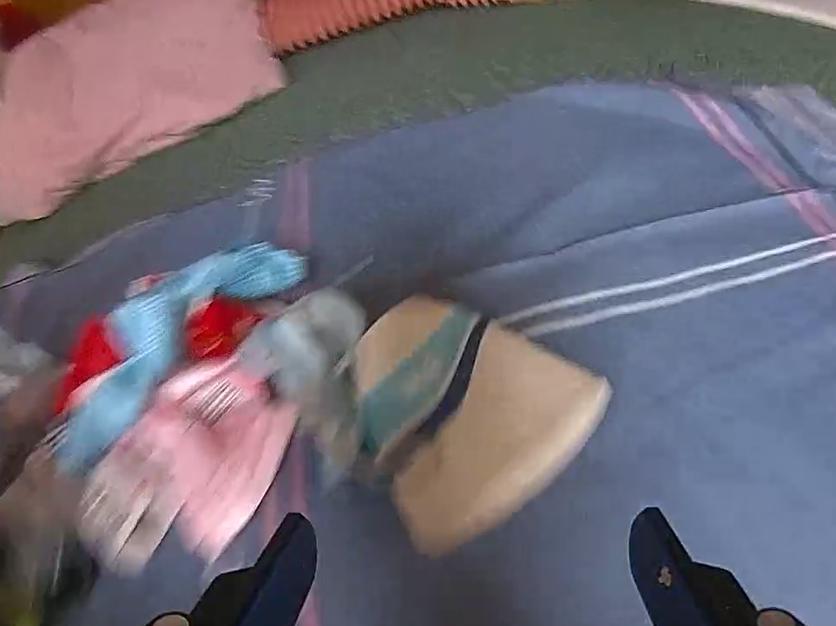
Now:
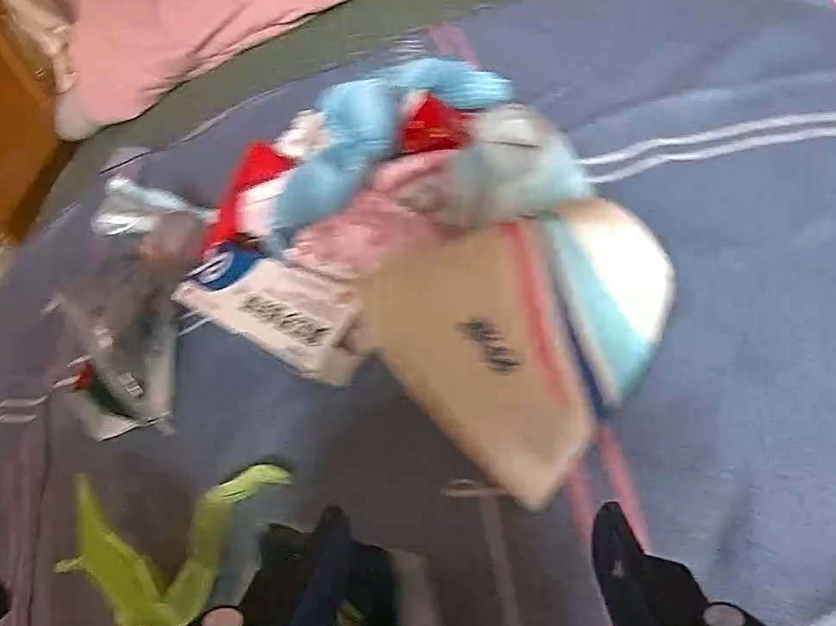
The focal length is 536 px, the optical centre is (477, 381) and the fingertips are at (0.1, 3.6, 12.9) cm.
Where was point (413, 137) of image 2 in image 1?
[200, 344]
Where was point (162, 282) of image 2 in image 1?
[23, 441]
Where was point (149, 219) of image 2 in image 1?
[12, 380]
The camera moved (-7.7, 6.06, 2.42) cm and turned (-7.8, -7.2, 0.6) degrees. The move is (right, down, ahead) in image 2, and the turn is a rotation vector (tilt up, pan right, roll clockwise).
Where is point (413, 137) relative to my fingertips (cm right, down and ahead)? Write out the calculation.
In image 1: (200, 344)
Lens distortion: too large to triangulate
Depth ~ 21.7 cm
Right of the camera ~ -2.8 cm
Down from the camera ~ -10.8 cm
From the fingertips = (right, down, depth) - fingertips = (-2.8, -10.8, 21.7) - (0.1, 3.6, 12.9) = (-2.9, -14.4, 8.8) cm
If I closed now, would that point be between the fingertips? no
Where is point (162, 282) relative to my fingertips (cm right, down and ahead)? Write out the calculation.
In image 1: (23, 441)
Lens distortion: too large to triangulate
Depth ~ 25.7 cm
Right of the camera ~ -17.5 cm
Down from the camera ~ -5.6 cm
From the fingertips = (right, down, depth) - fingertips = (-17.5, -5.6, 25.7) - (0.1, 3.6, 12.9) = (-17.6, -9.2, 12.8) cm
If I closed now, would that point be between the fingertips? no
